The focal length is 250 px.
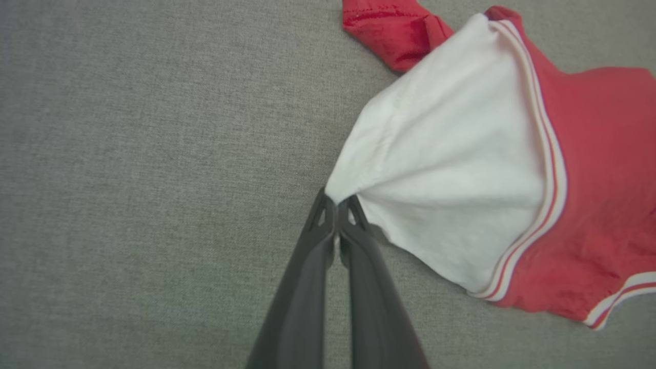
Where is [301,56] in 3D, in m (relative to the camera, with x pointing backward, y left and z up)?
(-0.155, 0.016, 0.075)

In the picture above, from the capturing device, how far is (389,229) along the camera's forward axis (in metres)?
0.128

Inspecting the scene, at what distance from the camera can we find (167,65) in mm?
142

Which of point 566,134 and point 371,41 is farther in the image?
point 371,41

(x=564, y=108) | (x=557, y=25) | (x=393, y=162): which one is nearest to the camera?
(x=393, y=162)

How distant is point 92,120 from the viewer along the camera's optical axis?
0.130 metres

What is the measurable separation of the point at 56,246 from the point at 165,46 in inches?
4.81

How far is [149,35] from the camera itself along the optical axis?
14.5 cm

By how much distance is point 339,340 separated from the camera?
13.0cm

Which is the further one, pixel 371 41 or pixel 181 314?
pixel 371 41

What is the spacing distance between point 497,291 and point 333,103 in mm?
141

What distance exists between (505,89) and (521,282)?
0.113 meters

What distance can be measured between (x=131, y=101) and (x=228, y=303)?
0.121m

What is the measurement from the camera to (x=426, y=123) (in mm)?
106

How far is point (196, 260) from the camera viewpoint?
126 millimetres

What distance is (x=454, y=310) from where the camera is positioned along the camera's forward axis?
141 millimetres

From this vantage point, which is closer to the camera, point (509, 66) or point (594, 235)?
point (509, 66)

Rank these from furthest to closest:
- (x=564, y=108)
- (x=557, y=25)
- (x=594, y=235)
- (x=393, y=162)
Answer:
(x=557, y=25) > (x=594, y=235) > (x=564, y=108) > (x=393, y=162)

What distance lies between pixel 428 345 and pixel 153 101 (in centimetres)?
20.5

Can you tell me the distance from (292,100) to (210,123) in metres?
0.048

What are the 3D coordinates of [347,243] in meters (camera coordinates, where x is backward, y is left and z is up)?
(-0.078, -0.006, -0.021)

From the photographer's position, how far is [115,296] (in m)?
0.119

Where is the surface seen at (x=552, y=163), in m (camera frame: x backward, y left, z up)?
(-0.113, -0.105, 0.006)
